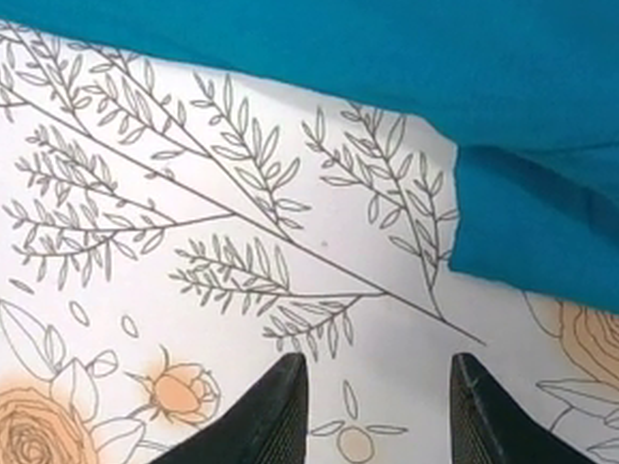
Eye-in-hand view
### Which is more close to camera, point x=397, y=7 or point x=365, y=375?
point x=397, y=7

### What is the distance between the camera and point x=262, y=146?
7.4 inches

### I want to know how far point x=225, y=146 is from the camera.
7.6 inches

### Judge whether point x=283, y=191 lies more than 10 inches away from the camera. Yes or no?
no

### Give me the depth of point x=328, y=172.
7.2 inches

### Can you estimate how far point x=243, y=176 is from point x=397, y=7?
2.3 inches

### What is the depth value of point x=243, y=176?
7.6 inches

